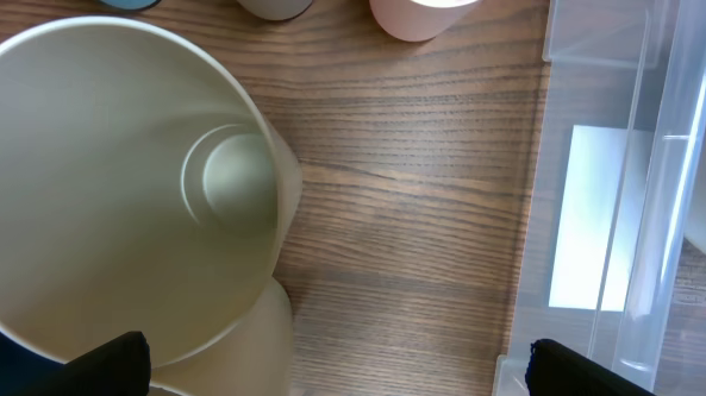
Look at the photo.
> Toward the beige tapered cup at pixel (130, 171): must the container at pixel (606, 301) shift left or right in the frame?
Left
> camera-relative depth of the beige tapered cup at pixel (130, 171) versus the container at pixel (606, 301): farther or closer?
Closer
